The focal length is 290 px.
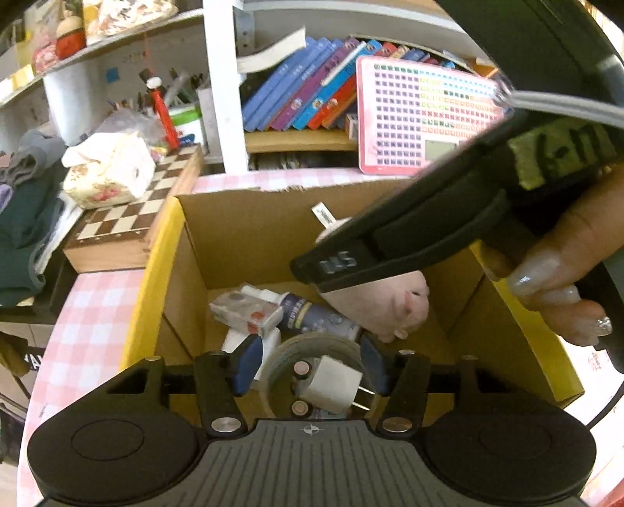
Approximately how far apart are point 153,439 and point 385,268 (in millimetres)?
72

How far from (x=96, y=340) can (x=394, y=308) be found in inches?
11.94

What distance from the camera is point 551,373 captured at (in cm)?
12.1

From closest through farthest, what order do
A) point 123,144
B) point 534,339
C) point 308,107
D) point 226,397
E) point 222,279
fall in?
1. point 226,397
2. point 534,339
3. point 222,279
4. point 123,144
5. point 308,107

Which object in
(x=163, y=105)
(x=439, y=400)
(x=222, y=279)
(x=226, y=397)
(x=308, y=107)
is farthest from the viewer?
(x=308, y=107)

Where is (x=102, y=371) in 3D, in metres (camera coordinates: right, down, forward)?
(-0.211, 0.102, 0.224)

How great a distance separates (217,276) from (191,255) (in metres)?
0.044

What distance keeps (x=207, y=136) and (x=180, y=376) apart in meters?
0.533

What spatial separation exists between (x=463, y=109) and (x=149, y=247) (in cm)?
56.7

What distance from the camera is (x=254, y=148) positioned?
485 mm

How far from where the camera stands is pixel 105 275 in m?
0.314

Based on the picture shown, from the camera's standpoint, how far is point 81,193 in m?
0.294

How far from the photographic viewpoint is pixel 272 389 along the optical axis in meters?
0.191

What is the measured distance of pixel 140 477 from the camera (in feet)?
0.126

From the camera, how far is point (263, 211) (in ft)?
0.787

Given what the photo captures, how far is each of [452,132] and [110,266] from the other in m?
0.595

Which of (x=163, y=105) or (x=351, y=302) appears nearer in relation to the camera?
(x=351, y=302)

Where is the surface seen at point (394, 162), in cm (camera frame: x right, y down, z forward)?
(14.2, -18.7, 47.2)

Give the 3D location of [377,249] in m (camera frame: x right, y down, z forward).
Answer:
(0.017, -0.005, 0.074)

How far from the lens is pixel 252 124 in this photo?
0.506m

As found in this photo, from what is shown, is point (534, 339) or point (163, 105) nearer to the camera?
point (534, 339)

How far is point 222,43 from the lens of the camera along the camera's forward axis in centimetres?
32.2

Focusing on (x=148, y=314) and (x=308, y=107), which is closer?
(x=148, y=314)
